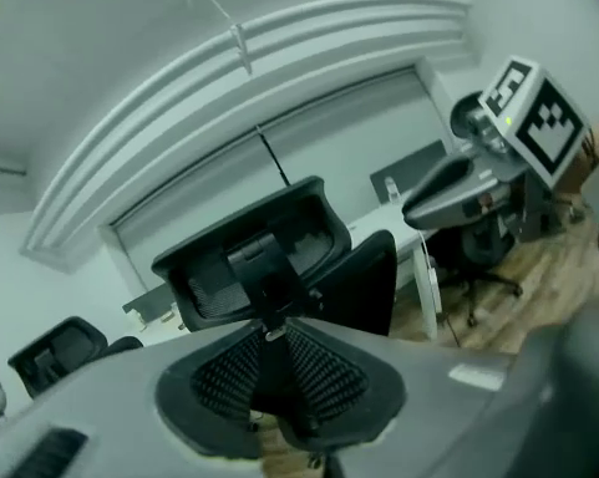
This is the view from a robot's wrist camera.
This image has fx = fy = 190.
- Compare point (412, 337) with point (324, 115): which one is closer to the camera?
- Pretty sure it's point (412, 337).
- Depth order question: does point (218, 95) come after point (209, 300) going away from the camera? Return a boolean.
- true
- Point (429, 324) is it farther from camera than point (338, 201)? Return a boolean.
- false
